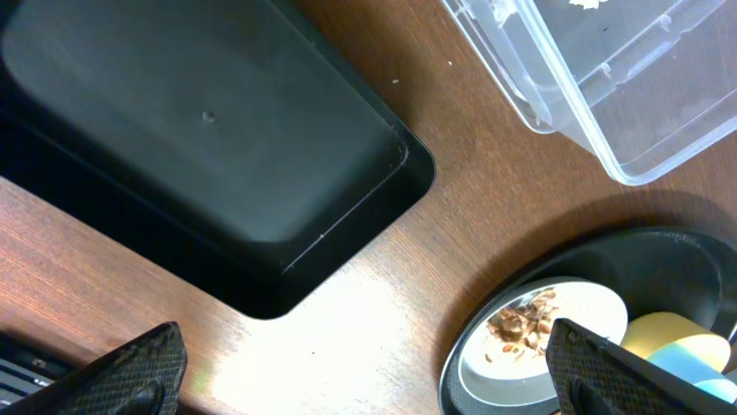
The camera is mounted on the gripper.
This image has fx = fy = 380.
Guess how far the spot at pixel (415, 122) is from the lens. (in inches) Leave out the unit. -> 11.0
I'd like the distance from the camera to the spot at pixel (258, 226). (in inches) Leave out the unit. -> 12.0
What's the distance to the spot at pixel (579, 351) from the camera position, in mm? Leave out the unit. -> 82
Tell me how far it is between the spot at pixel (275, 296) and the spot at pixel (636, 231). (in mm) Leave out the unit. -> 337
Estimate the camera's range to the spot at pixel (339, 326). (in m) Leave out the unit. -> 0.369
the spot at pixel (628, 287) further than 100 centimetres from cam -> No
